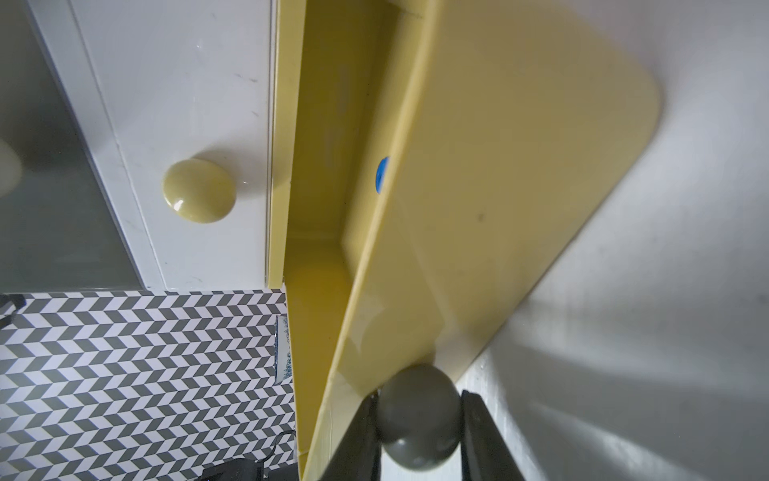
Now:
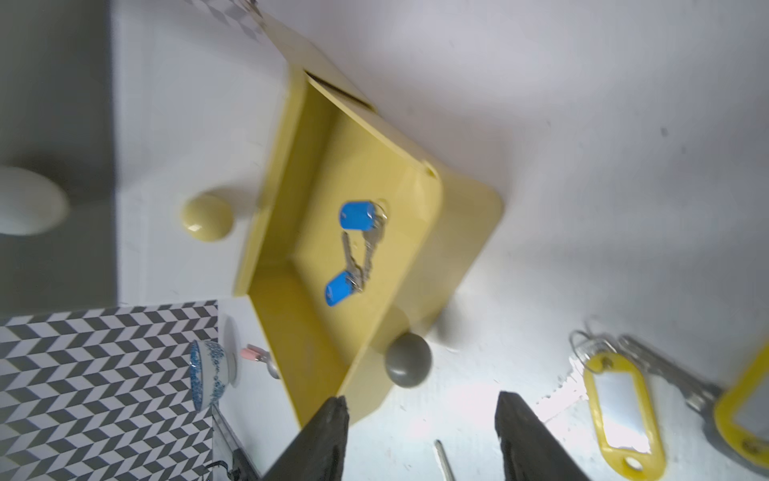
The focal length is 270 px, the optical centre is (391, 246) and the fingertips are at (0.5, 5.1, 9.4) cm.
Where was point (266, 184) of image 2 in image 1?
[276, 143]
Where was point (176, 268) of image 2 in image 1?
[187, 252]
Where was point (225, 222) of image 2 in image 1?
[219, 199]
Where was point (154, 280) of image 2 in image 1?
[169, 265]
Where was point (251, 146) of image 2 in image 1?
[243, 84]
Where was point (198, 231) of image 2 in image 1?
[181, 210]
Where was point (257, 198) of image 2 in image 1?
[268, 166]
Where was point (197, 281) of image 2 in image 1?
[218, 269]
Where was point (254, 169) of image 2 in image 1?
[253, 122]
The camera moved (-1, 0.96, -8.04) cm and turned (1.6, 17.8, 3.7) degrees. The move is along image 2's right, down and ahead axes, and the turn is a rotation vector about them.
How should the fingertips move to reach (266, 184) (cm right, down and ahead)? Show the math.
Same point in image 1: (276, 143)
Lens distortion: small
Without the rotation = (276, 143) rotated by (-1.6, -17.8, -3.7) degrees = (151, 142)
Disparity in x = 151 - 266 = -115 px
Pixels from centre = 151 - 391 = -240 px
Depth = (focal length * move right - pixels from centre * move ahead) / disparity = (270 * (-1) - (-240) * (-8.04)) / (-115) = (-270 - 1929.6) / (-115) = -2199.6 / (-115) = 19.1 cm
Right of the camera ≈ -8.9 cm
Down from the camera ≈ -4.1 cm
From the fingertips = (right, down, depth) - fingertips = (-8.9, -4.1, 19.1) - (0.5, 5.1, 9.4) = (-9.4, -9.2, 9.7) cm
Is that point where the fingertips would close? no
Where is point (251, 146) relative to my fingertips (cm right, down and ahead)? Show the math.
Same point in image 1: (243, 84)
Lens distortion: small
Without the rotation = (243, 84) rotated by (-1.6, -17.8, -3.7) degrees = (97, 66)
Disparity in x = 97 - 251 = -154 px
Pixels from centre = 97 - 391 = -294 px
Depth = (focal length * move right - pixels from centre * move ahead) / disparity = (270 * (-1) - (-294) * (-8.04)) / (-154) = (-270 - 2363.76) / (-154) = -2633.76 / (-154) = 17.1 cm
Right of the camera ≈ -8.9 cm
Down from the camera ≈ -5.9 cm
From the fingertips = (right, down, depth) - fingertips = (-8.9, -5.9, 17.1) - (0.5, 5.1, 9.4) = (-9.4, -11.0, 7.7) cm
Is that point where the fingertips would close? no
